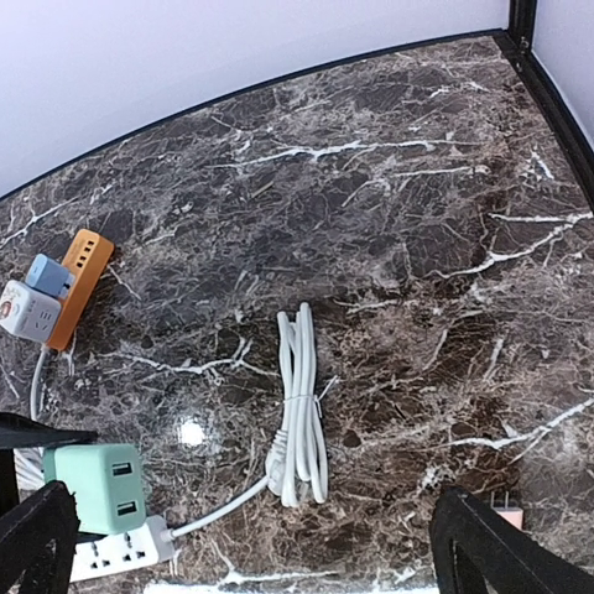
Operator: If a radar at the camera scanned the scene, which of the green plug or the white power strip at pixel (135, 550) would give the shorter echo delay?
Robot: the green plug
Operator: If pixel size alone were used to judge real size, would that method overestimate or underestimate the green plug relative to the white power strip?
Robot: overestimate
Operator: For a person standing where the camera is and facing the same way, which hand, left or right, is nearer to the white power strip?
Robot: left
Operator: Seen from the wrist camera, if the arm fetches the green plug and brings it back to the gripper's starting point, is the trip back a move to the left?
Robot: no
